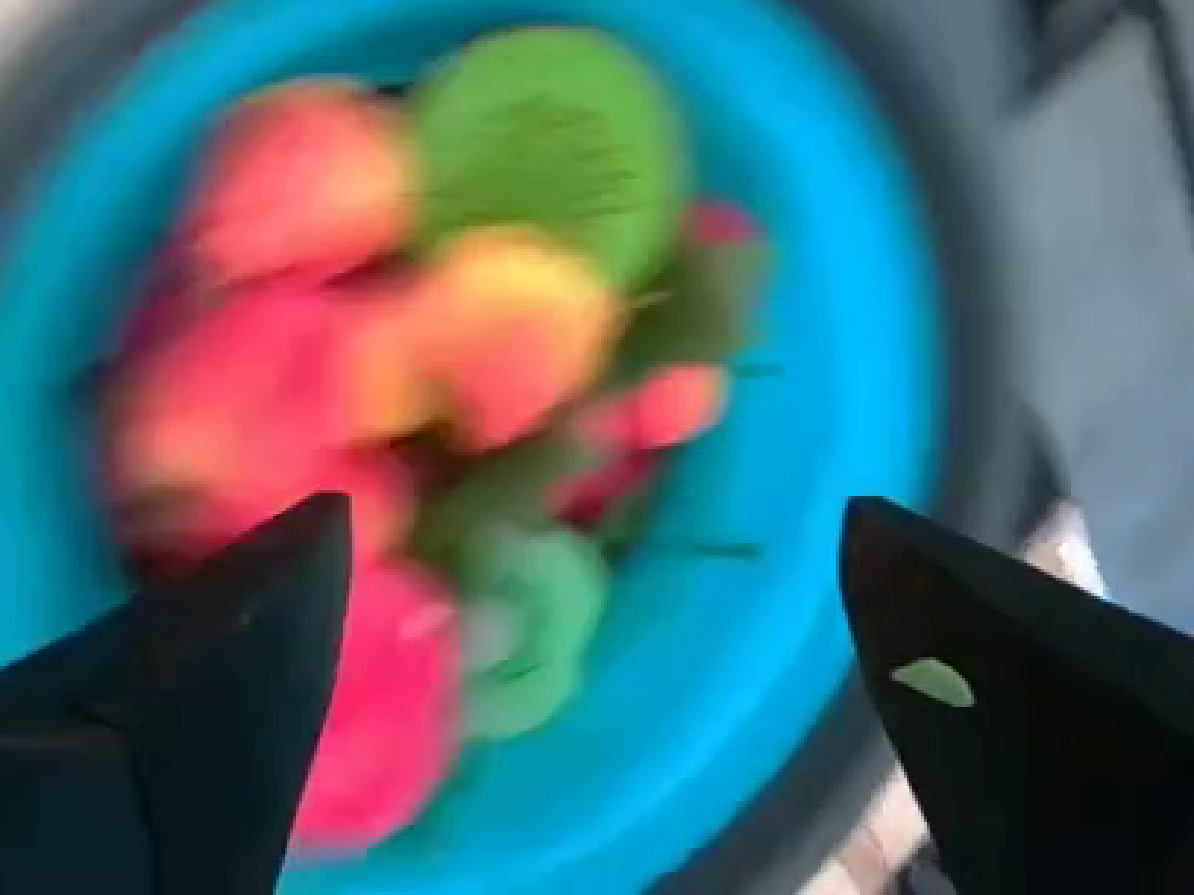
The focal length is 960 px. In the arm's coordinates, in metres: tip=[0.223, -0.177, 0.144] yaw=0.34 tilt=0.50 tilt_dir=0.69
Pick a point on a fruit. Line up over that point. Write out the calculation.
Fruit: pixel (423, 338)
Where the gripper would land: (447, 440)
Gap right in the picture ~ -0.006 m
Gap up in the picture ~ 0.017 m
Picture right, in the arm's axes = (cos(yaw), sin(yaw)) = (cos(0.34), sin(0.34)) = (0.943, 0.333)
Picture up, in the arm's axes = (-sin(yaw), cos(yaw)) = (-0.333, 0.943)
Move = gap right * picture right + gap up * picture up = -0.006 * (0.943, 0.333) + 0.017 * (-0.333, 0.943) = (-0.011, 0.014) m
New position = tip + move = (0.223, -0.177) + (-0.011, 0.014) = (0.212, -0.163) m
Distance to move = sqrt((-0.011)**2 + 0.014**2) = 0.018 m
Already lined up (within 0.02 m)? 0.018 < 0.02, so yes
